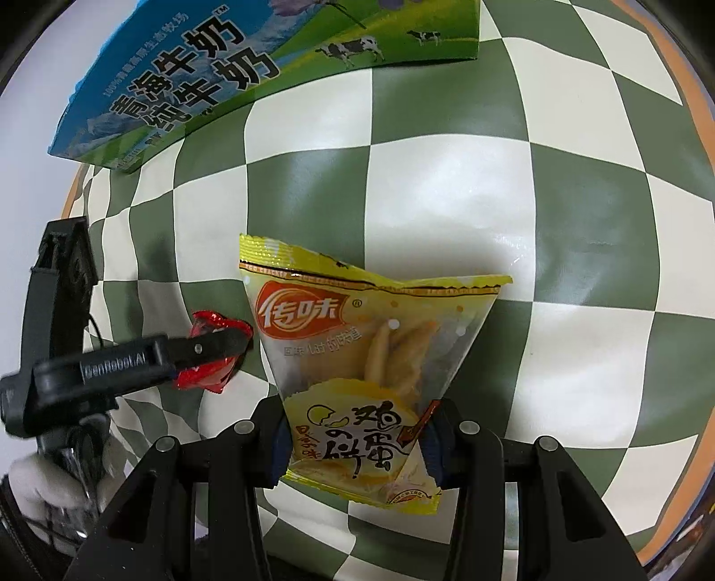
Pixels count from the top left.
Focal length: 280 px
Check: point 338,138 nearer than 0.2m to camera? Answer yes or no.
Yes

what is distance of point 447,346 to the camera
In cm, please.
7.5

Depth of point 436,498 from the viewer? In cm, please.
9.5

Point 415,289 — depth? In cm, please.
7.2

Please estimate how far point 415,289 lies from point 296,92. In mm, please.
129

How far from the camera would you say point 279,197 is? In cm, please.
12.7

